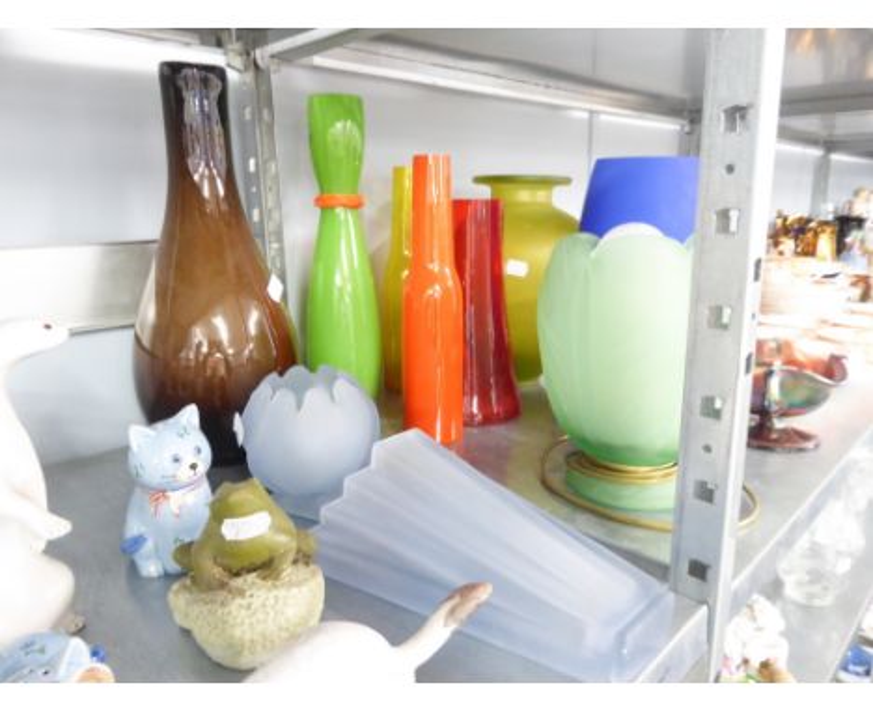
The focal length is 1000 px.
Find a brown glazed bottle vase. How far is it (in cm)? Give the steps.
Position in the image: (206, 275)
Opposite edges: (194, 66), (217, 461)
Span in the image = sqrt((217 - 194)**2 + (461 - 66)**2) = 396 px
True span ~ 34.9 cm
Distance from the camera = focal length * true span / span in the image = 1000 * 34.9 / 396 = 88.1 cm
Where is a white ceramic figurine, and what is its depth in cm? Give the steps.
Position in the image: (368, 648)
Opposite edges: (247, 682), (489, 596)
Span in the image = sqrt((489 - 247)**2 + (682 - 596)**2) = 257 px
True span ~ 15.6 cm
Distance from the camera = focal length * true span / span in the image = 1000 * 15.6 / 257 = 60.7 cm
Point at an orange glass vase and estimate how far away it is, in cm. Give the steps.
Position in the image: (433, 312)
Opposite edges: (429, 155), (437, 439)
Span in the image = sqrt((437 - 429)**2 + (439 - 155)**2) = 284 px
True span ~ 27.2 cm
Distance from the camera = focal length * true span / span in the image = 1000 * 27.2 / 284 = 95.8 cm
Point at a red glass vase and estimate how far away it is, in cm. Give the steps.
Position in the image: (484, 314)
Opposite edges: (476, 200), (493, 422)
Span in the image = sqrt((493 - 476)**2 + (422 - 200)**2) = 223 px
True span ~ 23.3 cm
Distance from the camera = focal length * true span / span in the image = 1000 * 23.3 / 223 = 104.5 cm
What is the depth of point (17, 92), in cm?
89.6
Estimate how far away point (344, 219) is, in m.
1.00
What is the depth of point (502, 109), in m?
1.38
